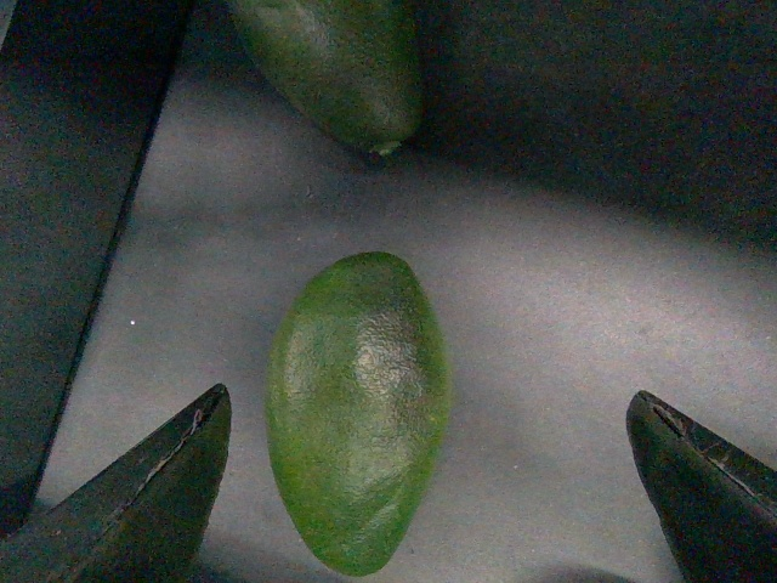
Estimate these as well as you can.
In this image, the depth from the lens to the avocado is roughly 127 millimetres.
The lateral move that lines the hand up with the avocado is 16 millimetres left.
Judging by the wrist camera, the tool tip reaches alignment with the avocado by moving down.
